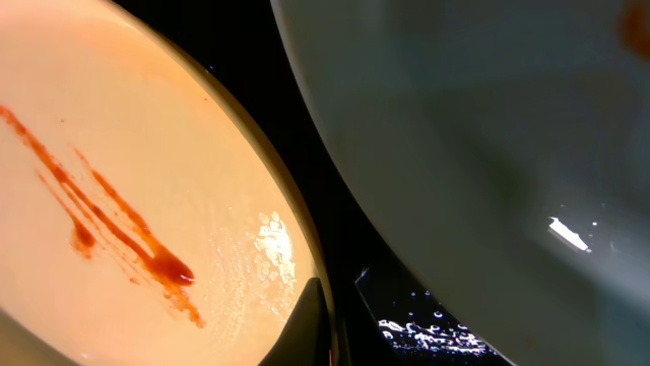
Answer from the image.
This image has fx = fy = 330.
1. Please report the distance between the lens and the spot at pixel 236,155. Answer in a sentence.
Looking through the camera, the spot at pixel 236,155 is about 0.09 meters away.
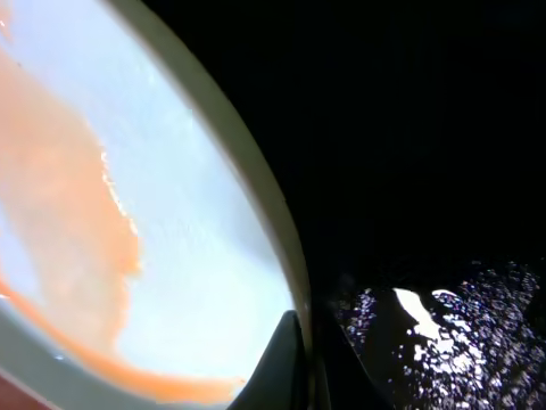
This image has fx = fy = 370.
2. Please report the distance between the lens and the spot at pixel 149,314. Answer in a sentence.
Looking through the camera, the spot at pixel 149,314 is about 0.14 meters away.
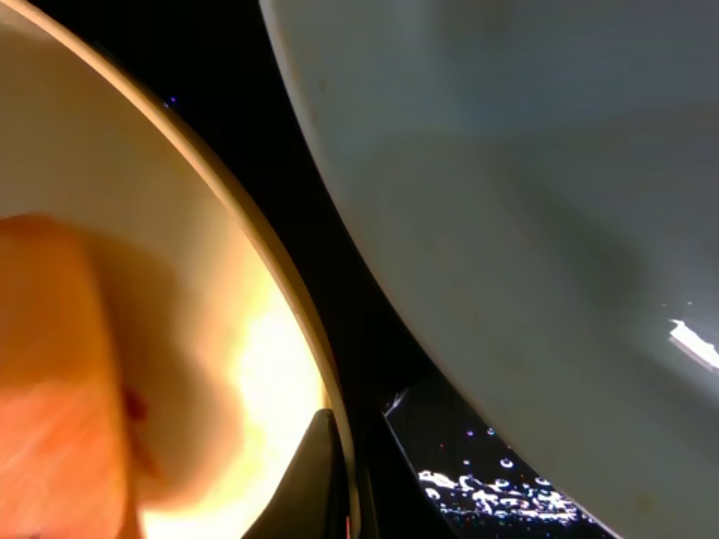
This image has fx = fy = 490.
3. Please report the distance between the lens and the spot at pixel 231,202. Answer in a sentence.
Looking through the camera, the spot at pixel 231,202 is about 0.09 meters away.
